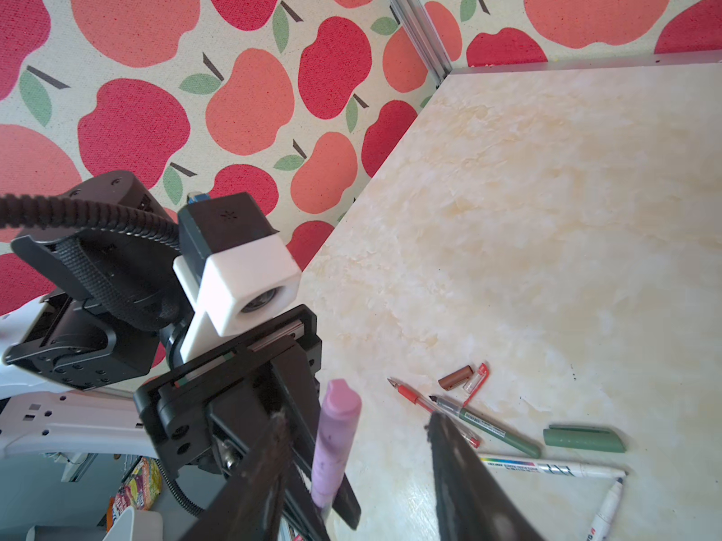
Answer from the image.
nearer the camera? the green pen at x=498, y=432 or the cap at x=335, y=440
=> cap
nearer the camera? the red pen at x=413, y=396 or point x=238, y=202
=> point x=238, y=202
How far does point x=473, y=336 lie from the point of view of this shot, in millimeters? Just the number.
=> 384
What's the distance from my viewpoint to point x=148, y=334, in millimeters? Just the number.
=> 228
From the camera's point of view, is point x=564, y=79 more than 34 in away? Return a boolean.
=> false
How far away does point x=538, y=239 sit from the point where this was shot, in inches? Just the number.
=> 15.0
